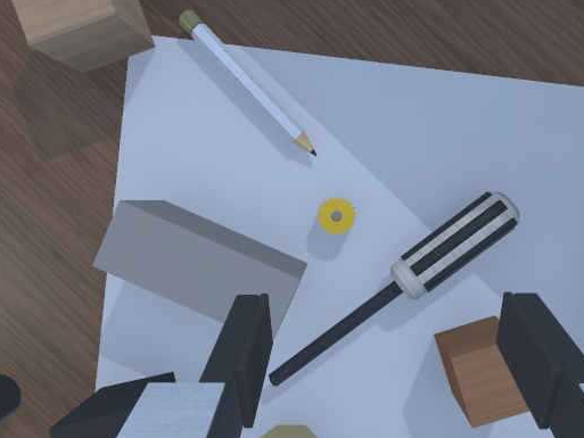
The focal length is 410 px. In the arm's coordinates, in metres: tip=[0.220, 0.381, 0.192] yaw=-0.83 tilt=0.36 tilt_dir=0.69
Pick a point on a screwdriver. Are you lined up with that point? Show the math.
Screwdriver: pixel (422, 269)
Spot straight below the gripper: (365, 269)
Gap right in the image ≈ 0.027 m
Gap up in the image ≈ 0.004 m
Image right, in the arm's axes = (cos(yaw), sin(yaw)) = (cos(-0.83), sin(-0.83)) = (0.675, -0.738)
Image up, in the arm's axes = (-sin(yaw), cos(yaw)) = (0.738, 0.675)
Move = gap right × image right + gap up × image up = 0.027 × (0.675, -0.738) + 0.004 × (0.738, 0.675) = (0.021, -0.017) m
Target = tip + move = (0.220, 0.381) + (0.021, -0.017) = (0.241, 0.364) m
Distance to move = √(0.021² + (-0.017)²) = 0.027 m
Lined up (within 0.02 m)? 0.027 ≥ 0.02, so no
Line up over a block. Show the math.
Block: pixel (195, 259)
Spot straight below the gripper: (365, 269)
Gap right in the image ≈ -0.078 m
Gap up in the image ≈ 0.013 m
Image right, in the arm's axes = (cos(yaw), sin(yaw)) = (cos(-0.83), sin(-0.83)) = (0.675, -0.738)
Image up, in the arm's axes = (-sin(yaw), cos(yaw)) = (0.738, 0.675)
Move = gap right × image right + gap up × image up = -0.078 × (0.675, -0.738) + 0.013 × (0.738, 0.675) = (-0.043, 0.066) m
Target = tip + move = (0.220, 0.381) + (-0.043, 0.066) = (0.177, 0.447) m
Distance to move = √((-0.043)² + 0.066²) = 0.079 m
Already lined up (within 0.02 m)? 0.079 ≥ 0.02, so no
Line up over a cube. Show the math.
Cube: pixel (479, 372)
Spot straight below the gripper: (365, 269)
Gap right in the image ≈ 0.051 m
Gap up in the image ≈ -0.043 m
Image right, in the arm's axes = (cos(yaw), sin(yaw)) = (cos(-0.83), sin(-0.83)) = (0.675, -0.738)
Image up, in the arm's axes = (-sin(yaw), cos(yaw)) = (0.738, 0.675)
Move = gap right × image right + gap up × image up = 0.051 × (0.675, -0.738) + (-0.043) × (0.738, 0.675) = (0.003, -0.067) m
Target = tip + move = (0.220, 0.381) + (0.003, -0.067) = (0.223, 0.314) m
Distance to move = √(0.003² + (-0.067)²) = 0.067 m
Already lined up (within 0.02 m)? 0.067 ≥ 0.02, so no
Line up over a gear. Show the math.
Gear: pixel (339, 224)
Spot straight below the gripper: (365, 269)
Gap right in the image ≈ -0.014 m
Gap up in the image ≈ 0.026 m
Image right, in the arm's axes = (cos(yaw), sin(yaw)) = (cos(-0.83), sin(-0.83)) = (0.675, -0.738)
Image up, in the arm's axes = (-sin(yaw), cos(yaw)) = (0.738, 0.675)
Move = gap right × image right + gap up × image up = -0.014 × (0.675, -0.738) + 0.026 × (0.738, 0.675) = (0.010, 0.028) m
Target = tip + move = (0.220, 0.381) + (0.010, 0.028) = (0.230, 0.409) m
Distance to move = √(0.010² + 0.028²) = 0.030 m
Already lined up (within 0.02 m)? 0.030 ≥ 0.02, so no
